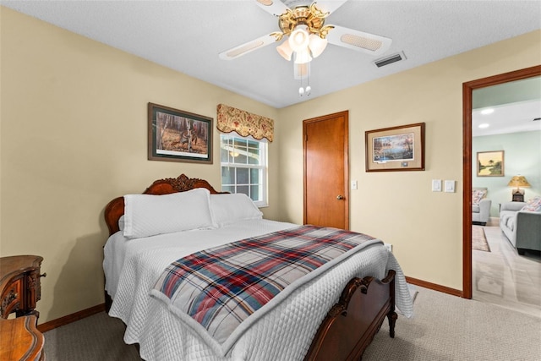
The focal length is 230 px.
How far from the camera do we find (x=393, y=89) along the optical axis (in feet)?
9.46

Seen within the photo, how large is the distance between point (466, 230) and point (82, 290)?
12.2 feet

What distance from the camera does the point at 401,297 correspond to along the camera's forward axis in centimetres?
180

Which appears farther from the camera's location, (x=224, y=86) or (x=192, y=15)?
(x=224, y=86)

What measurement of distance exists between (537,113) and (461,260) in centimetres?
460

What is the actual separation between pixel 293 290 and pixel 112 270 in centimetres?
170

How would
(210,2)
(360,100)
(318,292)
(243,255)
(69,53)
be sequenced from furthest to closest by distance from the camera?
(360,100) > (69,53) > (210,2) > (243,255) > (318,292)

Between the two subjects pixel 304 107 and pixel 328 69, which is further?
pixel 304 107

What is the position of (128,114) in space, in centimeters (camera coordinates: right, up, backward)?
(-144, 67, -239)

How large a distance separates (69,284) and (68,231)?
1.53 ft

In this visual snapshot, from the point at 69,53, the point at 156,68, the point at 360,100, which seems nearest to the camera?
the point at 69,53

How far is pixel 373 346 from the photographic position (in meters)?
1.70

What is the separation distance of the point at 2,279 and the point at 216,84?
108 inches

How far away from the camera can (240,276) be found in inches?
43.9

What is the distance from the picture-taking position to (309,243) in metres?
1.67

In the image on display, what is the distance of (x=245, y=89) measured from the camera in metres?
3.34

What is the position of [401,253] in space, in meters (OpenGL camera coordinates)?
(1.57, -0.88, -2.83)

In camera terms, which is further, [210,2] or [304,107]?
[304,107]

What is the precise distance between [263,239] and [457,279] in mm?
2172

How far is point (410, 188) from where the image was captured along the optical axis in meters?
2.76

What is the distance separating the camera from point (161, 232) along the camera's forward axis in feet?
6.61

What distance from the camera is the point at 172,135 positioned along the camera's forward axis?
272 centimetres

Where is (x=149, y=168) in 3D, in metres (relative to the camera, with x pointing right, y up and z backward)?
(-1.32, 0.13, -2.55)
